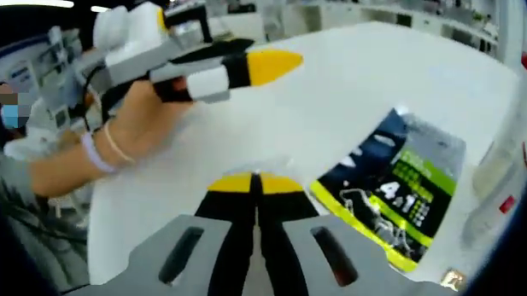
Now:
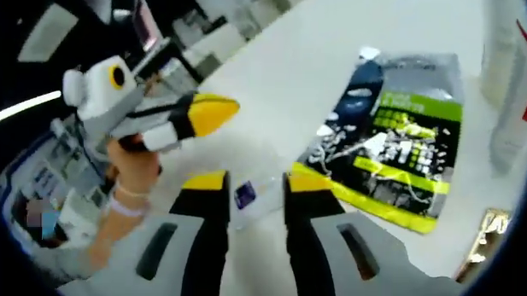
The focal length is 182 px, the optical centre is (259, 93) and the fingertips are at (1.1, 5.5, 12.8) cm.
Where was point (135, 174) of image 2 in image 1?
[133, 131]
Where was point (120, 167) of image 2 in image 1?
[123, 115]
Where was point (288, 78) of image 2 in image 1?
[318, 95]
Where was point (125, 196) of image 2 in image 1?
[106, 145]
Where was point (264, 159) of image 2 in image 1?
[281, 165]
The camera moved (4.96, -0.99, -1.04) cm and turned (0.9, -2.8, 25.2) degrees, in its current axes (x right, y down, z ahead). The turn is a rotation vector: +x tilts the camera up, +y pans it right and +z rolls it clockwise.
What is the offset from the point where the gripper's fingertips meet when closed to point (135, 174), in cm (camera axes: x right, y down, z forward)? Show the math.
In image 1: (133, 131)
Lens distortion: too large to triangulate
Depth ≈ 17.1 cm
Right of the camera ≈ -15.4 cm
Down from the camera ≈ 10.1 cm
From the fingertips = (right, down, depth) - fingertips = (-15.4, 10.1, 17.1) - (1.1, 5.5, 12.8) = (-16.5, 4.6, 4.3) cm
Between the fingers? no
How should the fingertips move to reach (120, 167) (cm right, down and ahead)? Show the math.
In image 1: (123, 115)
Lens distortion: too large to triangulate
Depth ≈ 15.8 cm
Right of the camera ≈ -16.7 cm
Down from the camera ≈ 9.0 cm
From the fingertips = (right, down, depth) - fingertips = (-16.7, 9.0, 15.8) - (1.1, 5.5, 12.8) = (-17.8, 3.5, 3.0) cm
Between the fingers? no
